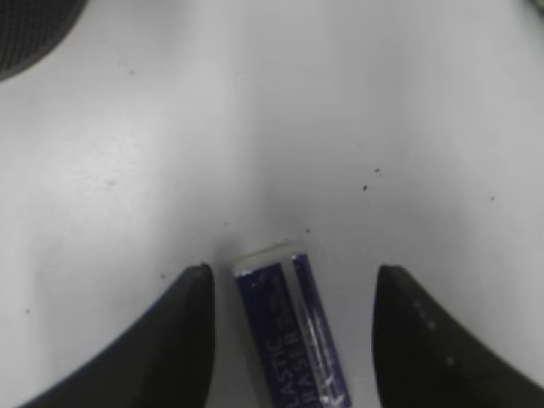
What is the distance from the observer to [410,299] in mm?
100

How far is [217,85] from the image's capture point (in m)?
0.144

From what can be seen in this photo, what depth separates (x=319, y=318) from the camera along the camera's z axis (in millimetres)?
151

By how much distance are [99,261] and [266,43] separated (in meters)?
0.073

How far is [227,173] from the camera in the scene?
5.78 inches

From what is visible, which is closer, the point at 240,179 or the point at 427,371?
the point at 427,371

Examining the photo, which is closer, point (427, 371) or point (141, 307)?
point (427, 371)

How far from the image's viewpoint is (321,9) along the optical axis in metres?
0.144

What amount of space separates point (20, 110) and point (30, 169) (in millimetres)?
15

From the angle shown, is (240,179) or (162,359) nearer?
(162,359)

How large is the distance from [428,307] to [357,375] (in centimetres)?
6.6

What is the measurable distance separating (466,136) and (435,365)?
8.9cm

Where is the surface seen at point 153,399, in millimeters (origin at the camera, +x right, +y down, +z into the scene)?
(-16, 26, 75)

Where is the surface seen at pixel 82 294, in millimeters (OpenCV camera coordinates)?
(-49, 23, 146)

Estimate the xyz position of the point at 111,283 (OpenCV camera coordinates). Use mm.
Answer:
(-42, 21, 147)

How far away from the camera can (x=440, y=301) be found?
15.8 centimetres

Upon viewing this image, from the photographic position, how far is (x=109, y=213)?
0.475 ft

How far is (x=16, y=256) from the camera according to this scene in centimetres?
14.4

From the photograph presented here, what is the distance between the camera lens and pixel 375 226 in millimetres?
153

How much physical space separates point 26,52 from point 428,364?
11.2 centimetres

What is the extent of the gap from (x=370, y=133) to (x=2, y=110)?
0.096 meters
